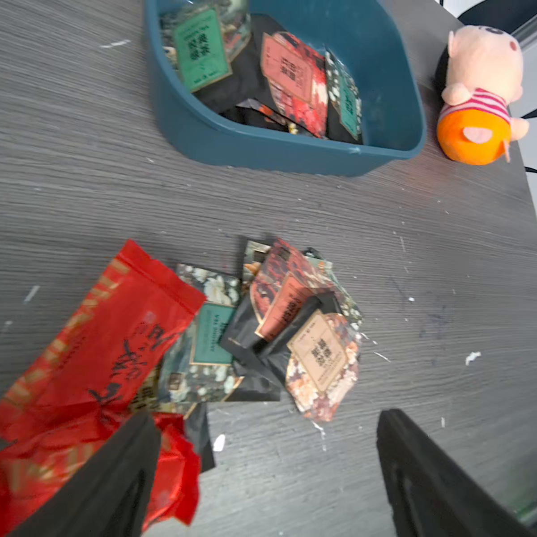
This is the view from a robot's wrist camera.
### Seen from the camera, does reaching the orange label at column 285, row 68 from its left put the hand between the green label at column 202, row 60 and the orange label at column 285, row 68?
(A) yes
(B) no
A

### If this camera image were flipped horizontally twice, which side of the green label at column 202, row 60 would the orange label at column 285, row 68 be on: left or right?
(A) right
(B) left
A

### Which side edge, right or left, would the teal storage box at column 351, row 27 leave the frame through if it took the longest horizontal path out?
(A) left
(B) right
A

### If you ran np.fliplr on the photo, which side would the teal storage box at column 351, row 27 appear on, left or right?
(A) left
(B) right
A

